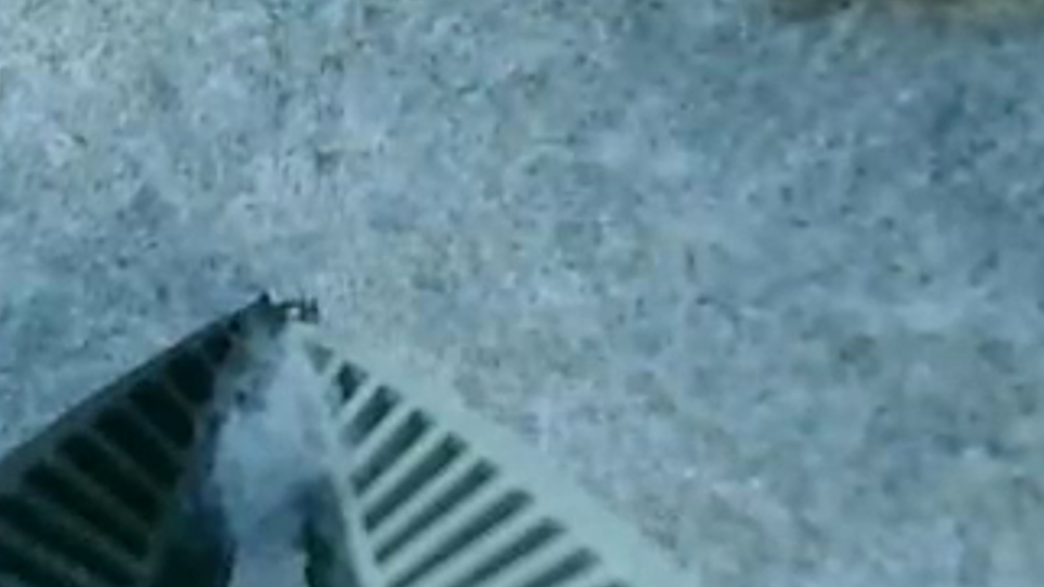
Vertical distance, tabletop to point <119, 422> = 26 mm
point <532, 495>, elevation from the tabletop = 34 mm
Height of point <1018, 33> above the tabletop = 0 mm
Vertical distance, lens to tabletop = 136 mm
